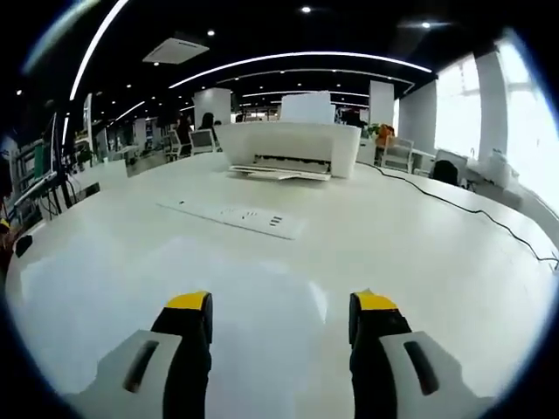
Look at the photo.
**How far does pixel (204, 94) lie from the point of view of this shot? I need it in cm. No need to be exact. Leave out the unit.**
448

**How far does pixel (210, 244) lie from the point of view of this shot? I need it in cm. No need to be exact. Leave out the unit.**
22

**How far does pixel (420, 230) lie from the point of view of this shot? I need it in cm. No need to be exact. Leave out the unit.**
24

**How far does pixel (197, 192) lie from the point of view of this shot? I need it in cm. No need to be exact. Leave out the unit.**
38

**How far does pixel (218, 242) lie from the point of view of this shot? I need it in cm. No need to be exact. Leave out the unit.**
22

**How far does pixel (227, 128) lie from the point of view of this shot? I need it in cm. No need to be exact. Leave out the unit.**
51

